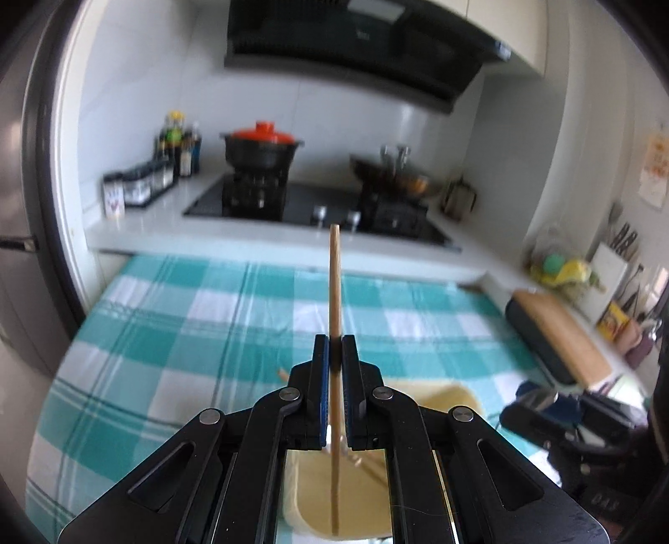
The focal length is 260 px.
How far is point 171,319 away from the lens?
34.5cm

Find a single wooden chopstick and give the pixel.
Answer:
[335,285]

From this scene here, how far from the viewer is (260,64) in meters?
0.630

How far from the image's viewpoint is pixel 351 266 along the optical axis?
21.63 inches

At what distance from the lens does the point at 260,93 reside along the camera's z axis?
29.98 inches

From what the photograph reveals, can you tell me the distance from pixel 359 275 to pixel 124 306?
472 mm

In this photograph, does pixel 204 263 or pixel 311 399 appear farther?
pixel 204 263

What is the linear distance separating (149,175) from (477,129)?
1258 mm

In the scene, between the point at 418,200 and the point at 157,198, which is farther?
the point at 418,200

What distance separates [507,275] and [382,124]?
72.8cm

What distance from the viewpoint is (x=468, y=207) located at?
0.966m

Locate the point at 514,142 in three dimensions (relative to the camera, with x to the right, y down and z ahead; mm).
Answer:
(683, -503, 691)

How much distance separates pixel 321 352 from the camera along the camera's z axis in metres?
0.102

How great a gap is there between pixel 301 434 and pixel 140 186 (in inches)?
27.43

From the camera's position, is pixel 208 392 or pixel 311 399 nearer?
pixel 311 399

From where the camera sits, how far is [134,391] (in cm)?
22.8

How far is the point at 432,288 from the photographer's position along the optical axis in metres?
0.577

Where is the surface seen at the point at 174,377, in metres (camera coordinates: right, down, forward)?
(-0.201, 0.128, 0.268)
